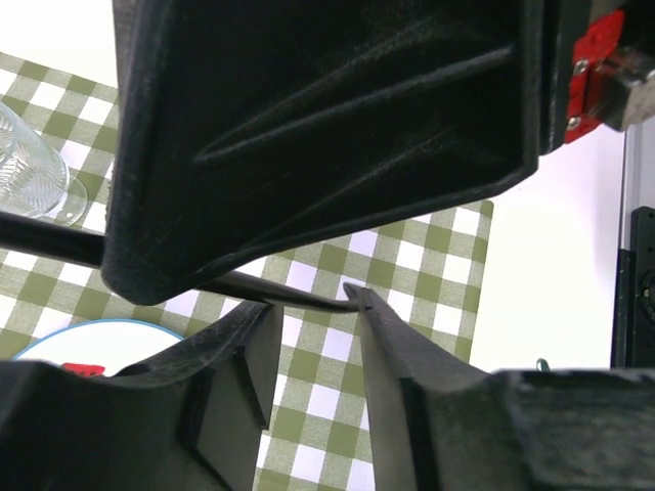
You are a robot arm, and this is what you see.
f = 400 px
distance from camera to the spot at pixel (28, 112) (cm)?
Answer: 37.7
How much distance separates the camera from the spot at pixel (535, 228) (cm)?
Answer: 41.4
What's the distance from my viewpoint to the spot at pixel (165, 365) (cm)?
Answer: 7.5
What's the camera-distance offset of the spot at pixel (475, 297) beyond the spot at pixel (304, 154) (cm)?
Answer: 31.8
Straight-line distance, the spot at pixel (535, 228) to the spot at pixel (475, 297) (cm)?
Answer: 10.4
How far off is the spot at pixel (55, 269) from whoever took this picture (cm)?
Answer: 34.5
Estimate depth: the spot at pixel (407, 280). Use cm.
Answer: 38.3
